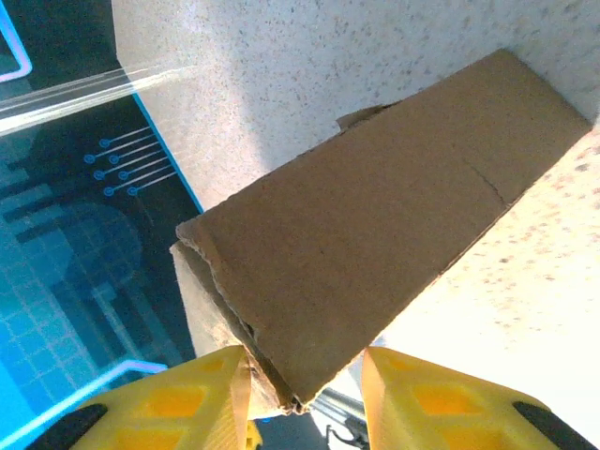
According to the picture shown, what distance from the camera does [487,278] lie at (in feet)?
0.749

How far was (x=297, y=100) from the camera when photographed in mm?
299

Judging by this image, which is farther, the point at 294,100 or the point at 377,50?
the point at 294,100

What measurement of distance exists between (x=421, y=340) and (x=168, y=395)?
28.8 cm

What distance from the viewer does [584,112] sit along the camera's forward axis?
0.147m

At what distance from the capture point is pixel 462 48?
0.570ft

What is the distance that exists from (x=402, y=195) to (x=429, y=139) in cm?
2.7

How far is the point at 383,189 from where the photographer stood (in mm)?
107

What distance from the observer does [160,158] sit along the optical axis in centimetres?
76.4

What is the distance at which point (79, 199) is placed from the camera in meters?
0.689

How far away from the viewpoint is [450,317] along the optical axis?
274 mm

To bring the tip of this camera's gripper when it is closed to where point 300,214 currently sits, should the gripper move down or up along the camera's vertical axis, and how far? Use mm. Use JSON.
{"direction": "up", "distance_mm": 39}

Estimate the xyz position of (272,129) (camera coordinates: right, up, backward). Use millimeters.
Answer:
(-28, 95, -353)

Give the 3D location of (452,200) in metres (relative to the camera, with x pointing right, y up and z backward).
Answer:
(0.046, 0.009, -0.111)

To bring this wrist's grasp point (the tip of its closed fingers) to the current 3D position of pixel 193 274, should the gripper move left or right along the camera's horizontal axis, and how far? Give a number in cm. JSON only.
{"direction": "left", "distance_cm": 2.9}

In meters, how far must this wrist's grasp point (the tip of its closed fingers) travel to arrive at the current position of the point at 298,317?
0.015

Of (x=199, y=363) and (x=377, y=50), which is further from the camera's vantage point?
(x=377, y=50)

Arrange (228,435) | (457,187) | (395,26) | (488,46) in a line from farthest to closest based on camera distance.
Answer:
(395,26) > (488,46) > (457,187) > (228,435)

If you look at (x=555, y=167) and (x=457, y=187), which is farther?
(x=555, y=167)

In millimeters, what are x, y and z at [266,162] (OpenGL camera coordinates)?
(-37, 71, -396)

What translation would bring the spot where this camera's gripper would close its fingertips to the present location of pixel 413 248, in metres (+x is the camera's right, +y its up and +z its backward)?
(0.029, 0.029, -0.007)

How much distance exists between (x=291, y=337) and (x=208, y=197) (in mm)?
586

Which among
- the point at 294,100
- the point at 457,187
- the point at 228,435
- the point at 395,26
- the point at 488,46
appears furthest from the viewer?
the point at 294,100

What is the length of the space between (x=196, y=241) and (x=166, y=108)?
1.880ft

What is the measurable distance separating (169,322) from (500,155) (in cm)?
70.2

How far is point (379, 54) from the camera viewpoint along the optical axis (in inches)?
8.41

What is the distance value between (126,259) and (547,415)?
746 mm
